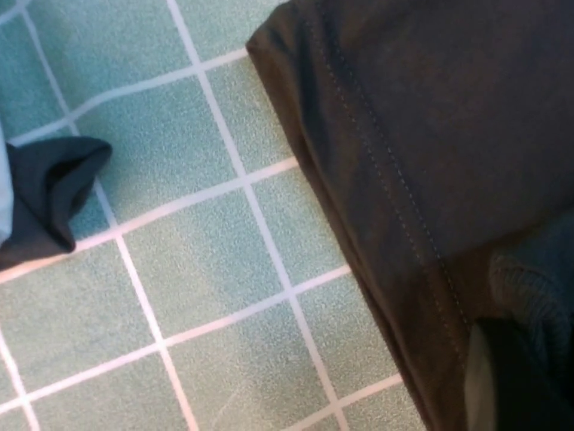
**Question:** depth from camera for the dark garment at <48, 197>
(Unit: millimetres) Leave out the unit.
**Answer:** 161

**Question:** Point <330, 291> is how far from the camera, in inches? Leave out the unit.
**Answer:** 6.7

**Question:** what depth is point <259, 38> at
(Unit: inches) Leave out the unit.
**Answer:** 6.6

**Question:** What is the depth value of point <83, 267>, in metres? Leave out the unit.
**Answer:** 0.174

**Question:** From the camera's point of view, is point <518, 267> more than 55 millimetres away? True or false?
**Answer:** True.

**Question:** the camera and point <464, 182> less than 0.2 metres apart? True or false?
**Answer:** True.

